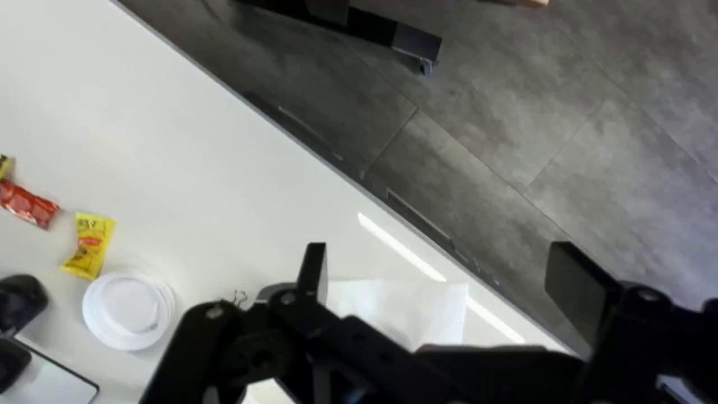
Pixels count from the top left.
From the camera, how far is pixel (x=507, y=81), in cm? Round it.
It's 129 cm away.
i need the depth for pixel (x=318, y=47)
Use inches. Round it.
49 in, roughly.
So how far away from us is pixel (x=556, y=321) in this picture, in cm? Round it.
149 cm or so.
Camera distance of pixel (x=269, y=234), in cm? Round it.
Pixel (x=269, y=234) sits about 48 cm away.
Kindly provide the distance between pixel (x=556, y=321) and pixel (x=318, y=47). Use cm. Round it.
125 cm or so.
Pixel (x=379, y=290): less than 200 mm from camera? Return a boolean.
False
